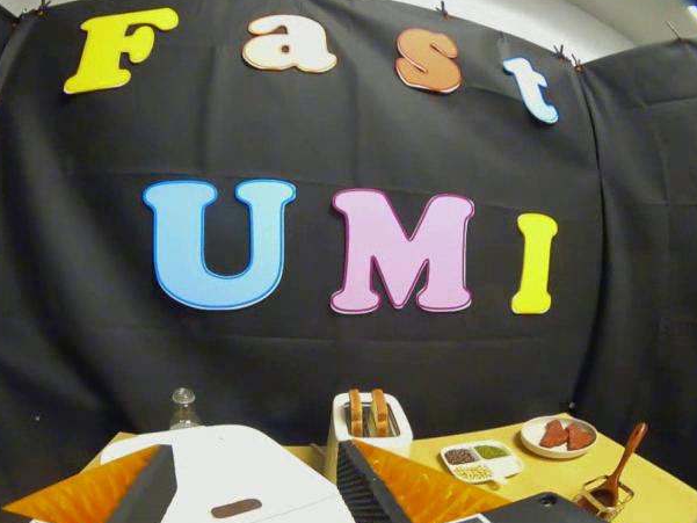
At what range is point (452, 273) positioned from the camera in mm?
774

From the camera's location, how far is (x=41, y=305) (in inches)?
23.90

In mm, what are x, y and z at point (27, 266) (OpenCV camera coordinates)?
(-704, 2, 599)

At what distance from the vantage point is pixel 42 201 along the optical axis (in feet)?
1.979

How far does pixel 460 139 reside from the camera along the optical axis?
32.24 inches

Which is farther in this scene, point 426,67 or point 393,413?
point 426,67

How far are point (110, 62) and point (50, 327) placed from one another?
2.519 feet

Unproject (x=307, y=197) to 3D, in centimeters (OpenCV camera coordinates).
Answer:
(-7.9, -14.8, 74.7)

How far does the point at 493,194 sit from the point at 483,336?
36.3 centimetres

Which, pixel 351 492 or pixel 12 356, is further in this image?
pixel 12 356

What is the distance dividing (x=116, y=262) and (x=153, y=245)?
94mm

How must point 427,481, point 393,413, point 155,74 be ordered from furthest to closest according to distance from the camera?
point 155,74, point 393,413, point 427,481

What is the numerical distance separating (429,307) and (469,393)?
0.819 ft

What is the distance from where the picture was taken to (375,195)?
75.4 centimetres

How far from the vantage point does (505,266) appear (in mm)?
813

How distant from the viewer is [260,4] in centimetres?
77.3

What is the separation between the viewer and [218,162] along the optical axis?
0.724 m
